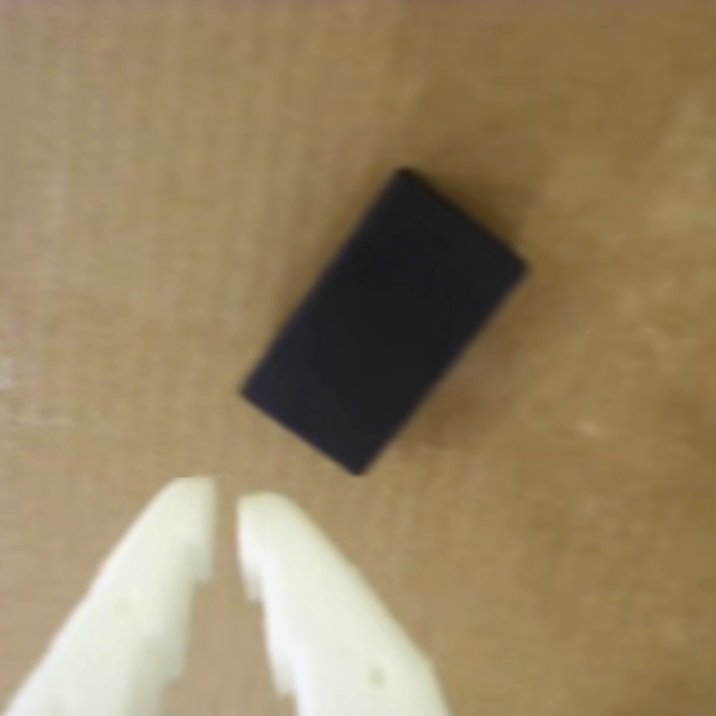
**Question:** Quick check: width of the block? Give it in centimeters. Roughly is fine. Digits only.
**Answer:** 2

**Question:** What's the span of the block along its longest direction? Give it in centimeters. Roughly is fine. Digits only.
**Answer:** 4

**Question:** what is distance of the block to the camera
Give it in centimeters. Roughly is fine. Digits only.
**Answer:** 18

